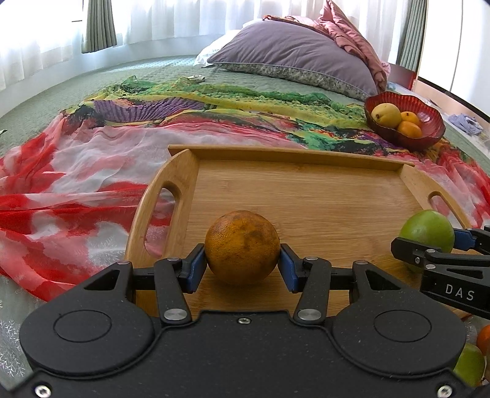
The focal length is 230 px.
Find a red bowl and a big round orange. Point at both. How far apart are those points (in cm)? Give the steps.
Red bowl: pixel (432, 127), depth ≈ 39.5 cm
Big round orange: pixel (242, 246), depth ≈ 12.9 cm
Gap across the image ≈ 49.7 cm
Depth gap = 39.5 - 12.9 = 26.6 cm
Straight-line distance = √(gap across the image² + depth gap²) = √(49.7² + 26.6²) = 56.4 cm
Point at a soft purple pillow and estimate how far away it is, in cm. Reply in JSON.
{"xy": [274, 49], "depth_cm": 74.0}
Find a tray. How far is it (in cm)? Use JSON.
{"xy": [339, 208], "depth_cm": 23.5}
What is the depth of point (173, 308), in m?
0.063
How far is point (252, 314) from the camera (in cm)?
6.1
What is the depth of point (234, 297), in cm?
15.6
